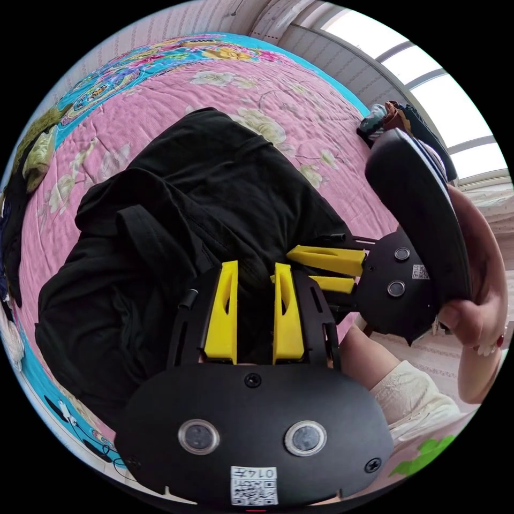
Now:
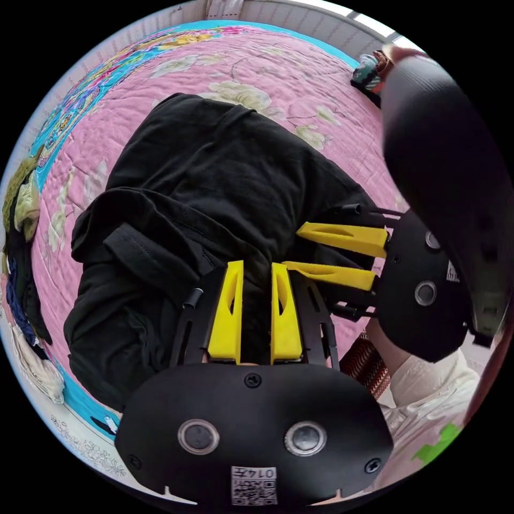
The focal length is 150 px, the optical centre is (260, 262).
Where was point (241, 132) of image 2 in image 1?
[257, 159]
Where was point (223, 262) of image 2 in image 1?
[219, 260]
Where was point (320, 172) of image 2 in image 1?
[314, 206]
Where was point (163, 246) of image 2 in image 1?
[170, 235]
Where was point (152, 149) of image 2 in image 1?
[179, 150]
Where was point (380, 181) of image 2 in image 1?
[362, 222]
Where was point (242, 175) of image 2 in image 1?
[250, 195]
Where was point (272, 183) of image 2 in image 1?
[273, 207]
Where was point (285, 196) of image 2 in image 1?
[282, 220]
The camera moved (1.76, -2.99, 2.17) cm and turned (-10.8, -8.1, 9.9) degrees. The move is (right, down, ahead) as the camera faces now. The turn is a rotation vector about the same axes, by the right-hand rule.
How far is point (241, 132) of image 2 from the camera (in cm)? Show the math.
In image 1: (257, 159)
Lens distortion: too large to triangulate
Depth ~ 16.5 cm
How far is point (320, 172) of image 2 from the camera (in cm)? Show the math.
In image 1: (314, 206)
Lens distortion: too large to triangulate
Depth ~ 18.4 cm
